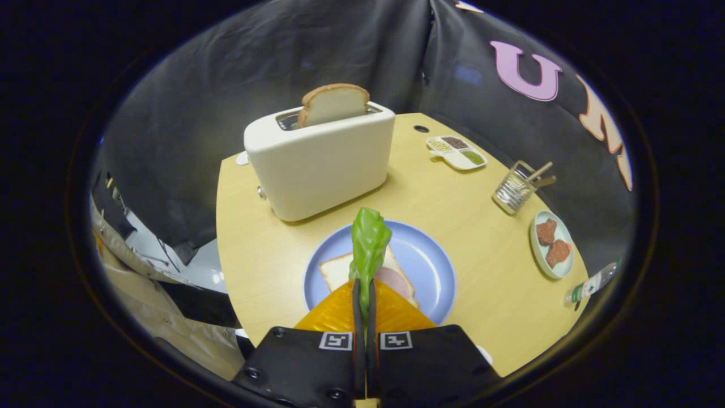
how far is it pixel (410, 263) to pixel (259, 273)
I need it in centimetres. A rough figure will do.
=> 23 cm
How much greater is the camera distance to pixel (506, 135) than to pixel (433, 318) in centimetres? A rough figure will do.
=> 31 cm
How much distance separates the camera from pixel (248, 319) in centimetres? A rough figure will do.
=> 19 cm
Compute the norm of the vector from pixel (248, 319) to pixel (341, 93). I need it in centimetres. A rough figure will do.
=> 37 cm
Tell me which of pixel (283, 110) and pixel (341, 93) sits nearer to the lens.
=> pixel (341, 93)
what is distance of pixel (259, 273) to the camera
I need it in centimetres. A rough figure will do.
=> 24 cm
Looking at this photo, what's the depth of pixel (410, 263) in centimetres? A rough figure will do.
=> 25 cm
